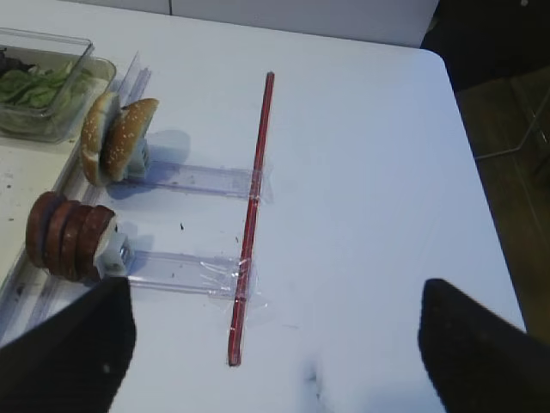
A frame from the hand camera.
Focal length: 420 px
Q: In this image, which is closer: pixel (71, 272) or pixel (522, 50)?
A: Pixel (71, 272)
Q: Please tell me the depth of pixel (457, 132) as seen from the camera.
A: Approx. 56.3 centimeters
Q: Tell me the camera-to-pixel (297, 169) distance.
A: Approx. 49.0 centimeters
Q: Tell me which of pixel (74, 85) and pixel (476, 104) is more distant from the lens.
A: Pixel (476, 104)
